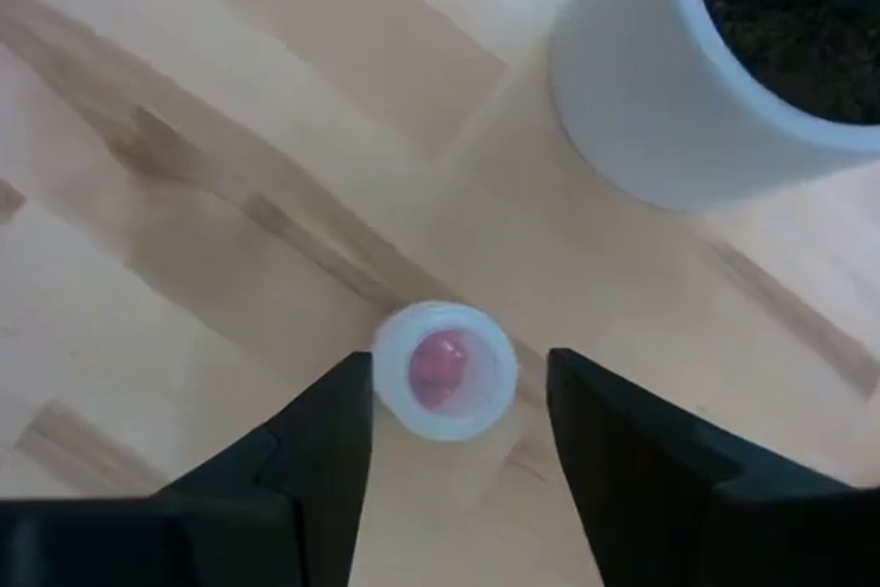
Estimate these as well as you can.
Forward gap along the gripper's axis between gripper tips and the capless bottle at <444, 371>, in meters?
Still 0.025 meters.

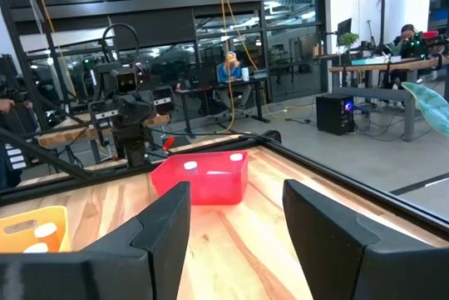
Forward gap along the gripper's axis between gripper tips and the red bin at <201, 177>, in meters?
Still 0.354 meters.

